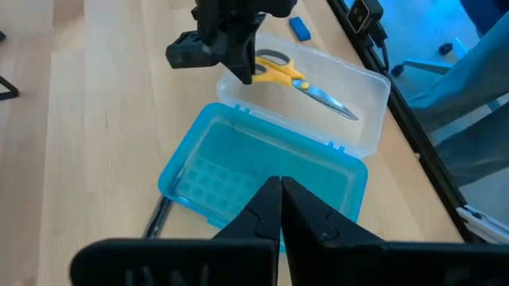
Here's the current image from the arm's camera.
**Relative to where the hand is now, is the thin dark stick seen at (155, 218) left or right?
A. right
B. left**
B.

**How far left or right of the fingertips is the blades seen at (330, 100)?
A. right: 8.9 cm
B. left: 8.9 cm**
A.

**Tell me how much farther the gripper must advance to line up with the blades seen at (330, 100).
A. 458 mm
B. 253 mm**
B.

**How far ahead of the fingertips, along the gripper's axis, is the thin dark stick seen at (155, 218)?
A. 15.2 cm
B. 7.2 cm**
A.

